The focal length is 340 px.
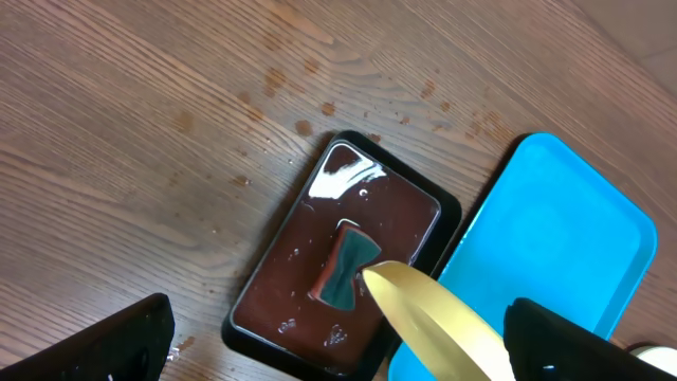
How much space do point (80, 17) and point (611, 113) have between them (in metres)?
0.704

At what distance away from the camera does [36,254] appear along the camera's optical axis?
34.6 cm

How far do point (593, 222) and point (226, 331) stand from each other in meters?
0.542

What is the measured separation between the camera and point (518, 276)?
490mm

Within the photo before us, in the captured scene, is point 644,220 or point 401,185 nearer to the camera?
point 401,185

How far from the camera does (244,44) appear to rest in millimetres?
386

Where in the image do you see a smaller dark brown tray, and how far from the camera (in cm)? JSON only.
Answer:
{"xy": [308, 238], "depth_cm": 41.2}

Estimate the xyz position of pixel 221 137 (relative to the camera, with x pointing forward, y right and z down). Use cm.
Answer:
(38.5, -13.3, -6.1)

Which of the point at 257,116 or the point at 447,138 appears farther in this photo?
the point at 447,138

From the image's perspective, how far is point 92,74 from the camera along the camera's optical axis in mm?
350

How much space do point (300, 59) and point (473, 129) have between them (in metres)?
0.244

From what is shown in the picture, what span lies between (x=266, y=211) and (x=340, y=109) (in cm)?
15.0

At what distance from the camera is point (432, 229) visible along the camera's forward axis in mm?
451

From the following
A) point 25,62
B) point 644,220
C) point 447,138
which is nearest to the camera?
point 25,62

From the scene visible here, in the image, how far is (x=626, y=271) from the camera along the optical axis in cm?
53.6

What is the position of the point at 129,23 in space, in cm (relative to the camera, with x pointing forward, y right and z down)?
(35.6, -22.1, -17.6)

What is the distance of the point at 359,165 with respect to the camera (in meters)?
0.422

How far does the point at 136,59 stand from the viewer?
360 mm
